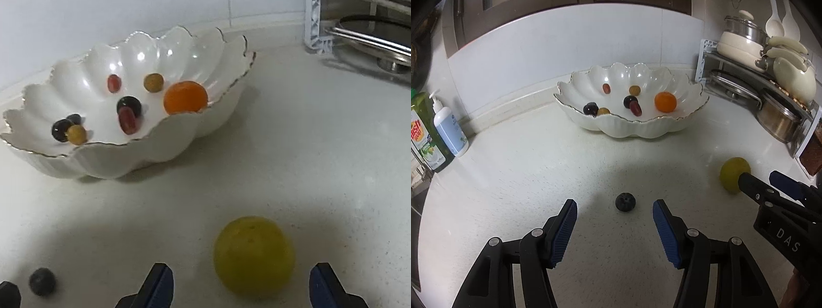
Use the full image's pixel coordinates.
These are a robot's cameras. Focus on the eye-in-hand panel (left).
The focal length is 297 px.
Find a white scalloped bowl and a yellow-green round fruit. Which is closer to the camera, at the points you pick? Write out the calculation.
White scalloped bowl: at (161, 152), depth ≈ 22.0 cm
Yellow-green round fruit: at (254, 256), depth ≈ 15.1 cm
Compare the depths: 15.1 < 22.0
Answer: yellow-green round fruit
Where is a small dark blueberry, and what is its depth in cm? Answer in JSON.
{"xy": [42, 281], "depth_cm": 17.0}
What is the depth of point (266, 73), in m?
0.393
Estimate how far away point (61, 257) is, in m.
0.198
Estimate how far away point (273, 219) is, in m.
0.217
